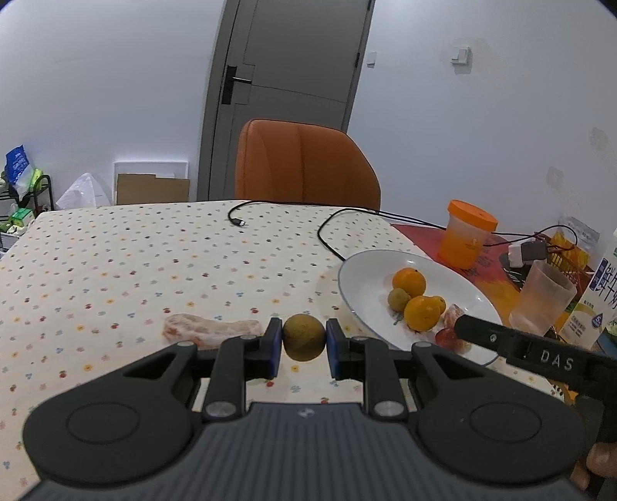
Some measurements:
Out of the spotted tabletop at column 115, row 269 and the brown round fruit at column 304, row 342, which is closer in?
the brown round fruit

distance from camera to the white plate at column 358, row 269?
0.341 m

Distance, the brown round fruit at column 304, row 342 to the spotted tabletop at column 115, row 269?
0.278 m

How far does the camera sit from point column 230, row 236?
0.410 m

Need depth of point column 353, row 79 from the camera.
1.551 m

